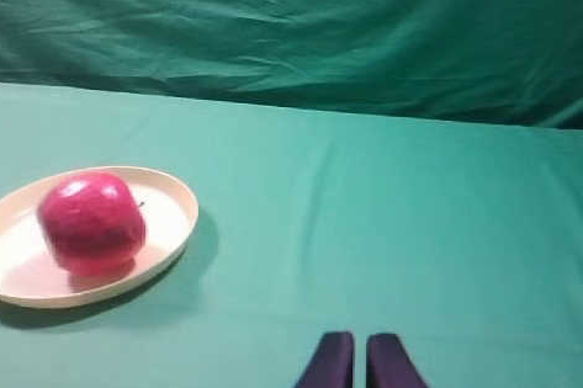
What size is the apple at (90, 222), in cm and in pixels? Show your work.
Real span ≈ 7.8 cm
Endpoints: (69, 178), (114, 269)
Apparent span = sqrt((114 - 69)^2 + (269 - 178)^2) = 102 px
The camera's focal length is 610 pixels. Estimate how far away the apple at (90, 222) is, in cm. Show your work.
Distance from the camera = focal length * real span / apparent span = 610 * 7.8 / 102 = 46.6 cm
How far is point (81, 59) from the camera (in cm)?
80.1
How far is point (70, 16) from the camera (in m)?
0.772
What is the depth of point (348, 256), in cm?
52.1
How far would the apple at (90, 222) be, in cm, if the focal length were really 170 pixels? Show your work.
Distance from the camera = focal length * real span / apparent span = 170 * 7.8 / 102 = 13.0 cm
